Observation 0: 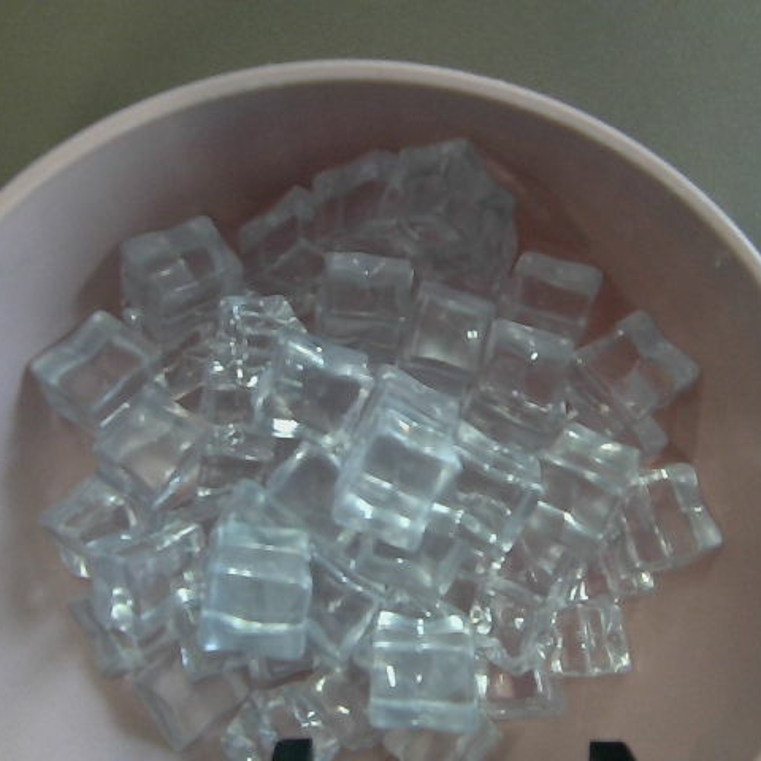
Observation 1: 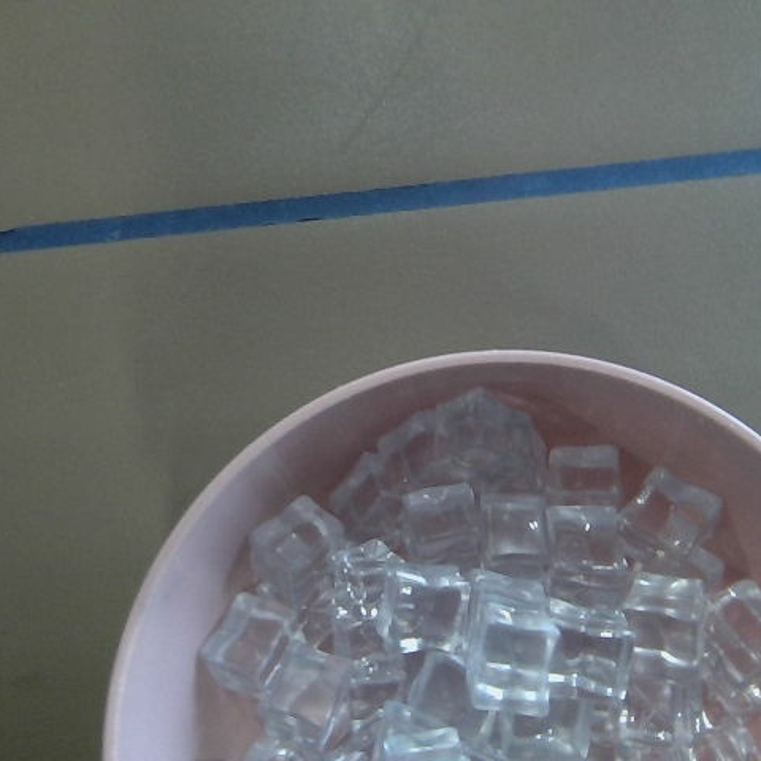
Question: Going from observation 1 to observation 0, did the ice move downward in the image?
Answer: No.

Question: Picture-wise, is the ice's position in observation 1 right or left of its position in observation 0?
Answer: Right.

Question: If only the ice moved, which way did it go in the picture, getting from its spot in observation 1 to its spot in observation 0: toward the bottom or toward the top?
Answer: Toward the top.

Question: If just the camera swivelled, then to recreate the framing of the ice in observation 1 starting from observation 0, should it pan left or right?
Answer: Left.

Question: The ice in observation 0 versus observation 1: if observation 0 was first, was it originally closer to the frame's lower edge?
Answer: No.

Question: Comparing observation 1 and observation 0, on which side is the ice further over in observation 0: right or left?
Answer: Left.

